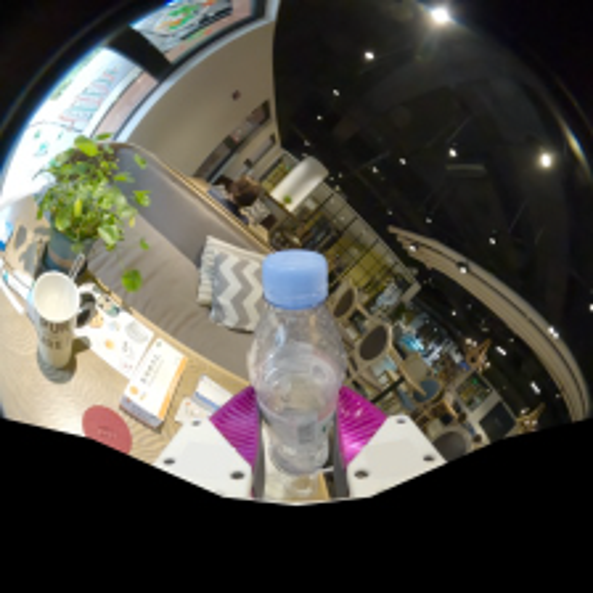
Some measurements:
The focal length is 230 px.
closest to lens, point 356,239 or point 199,244: point 199,244
depth to point 279,189: 465 centimetres
far object point 422,205 vs point 120,332: point 422,205
lens-to-point 279,128 distance: 391 centimetres
point 176,369 range from camera: 36 centimetres
true distance point 356,239 to point 279,189: 253 centimetres
